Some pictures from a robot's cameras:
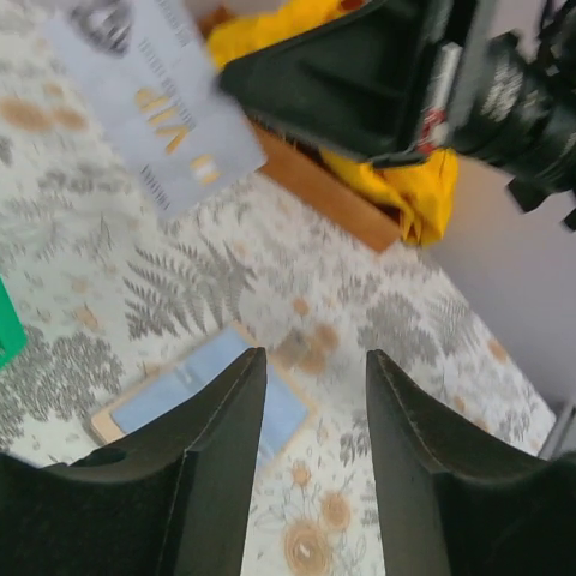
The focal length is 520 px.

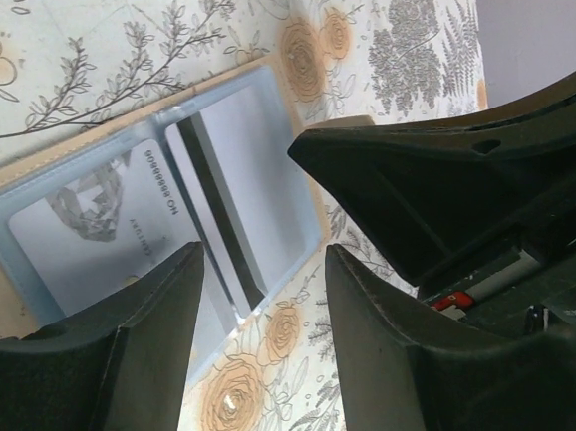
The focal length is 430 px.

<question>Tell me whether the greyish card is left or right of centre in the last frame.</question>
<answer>left</answer>
